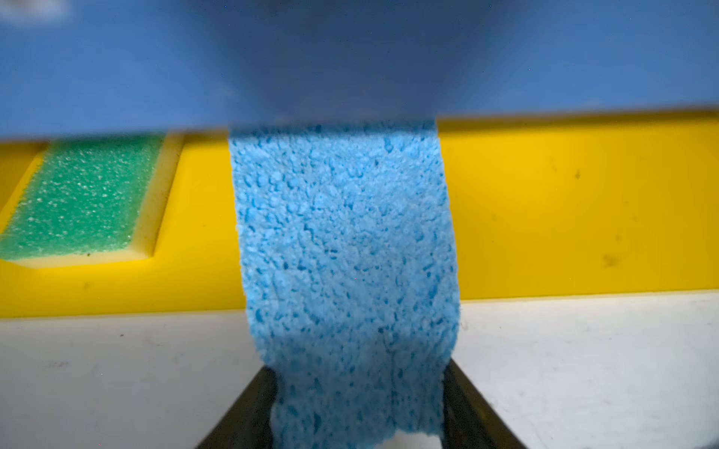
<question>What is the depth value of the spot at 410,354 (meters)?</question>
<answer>About 0.081 m.</answer>
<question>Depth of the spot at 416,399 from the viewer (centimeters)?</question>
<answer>Maybe 8.0 cm.</answer>
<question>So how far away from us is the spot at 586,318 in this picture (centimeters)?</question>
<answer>Maybe 13.8 cm.</answer>
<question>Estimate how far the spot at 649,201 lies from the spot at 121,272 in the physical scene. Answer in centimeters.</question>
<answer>About 31.4 cm.</answer>
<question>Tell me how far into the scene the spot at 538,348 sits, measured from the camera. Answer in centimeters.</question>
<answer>Its depth is about 13.3 cm.</answer>
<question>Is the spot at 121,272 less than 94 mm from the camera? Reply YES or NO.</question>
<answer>NO</answer>
